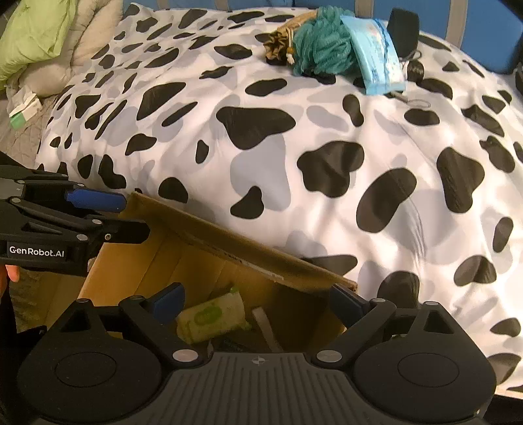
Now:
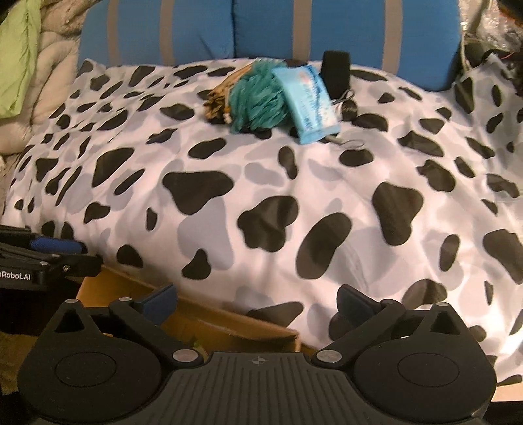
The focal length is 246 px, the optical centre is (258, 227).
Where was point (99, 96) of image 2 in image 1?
[146, 37]
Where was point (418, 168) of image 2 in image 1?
[481, 142]
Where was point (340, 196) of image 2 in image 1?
[405, 152]
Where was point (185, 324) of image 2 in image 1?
[223, 268]
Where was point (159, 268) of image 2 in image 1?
[205, 204]
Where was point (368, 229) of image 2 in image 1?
[431, 191]
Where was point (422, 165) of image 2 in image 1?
[484, 140]
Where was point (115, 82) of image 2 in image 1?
[164, 25]
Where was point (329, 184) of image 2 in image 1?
[394, 138]
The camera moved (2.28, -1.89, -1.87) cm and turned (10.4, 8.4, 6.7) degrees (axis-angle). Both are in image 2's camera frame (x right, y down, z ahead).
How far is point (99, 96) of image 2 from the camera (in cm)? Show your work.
Same point in image 1: (146, 37)
Lens distortion: too large to triangulate
Depth ≈ 57.8 cm
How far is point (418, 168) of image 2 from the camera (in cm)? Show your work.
Same point in image 1: (481, 142)
Lens distortion: too large to triangulate
Depth ≈ 28.7 cm
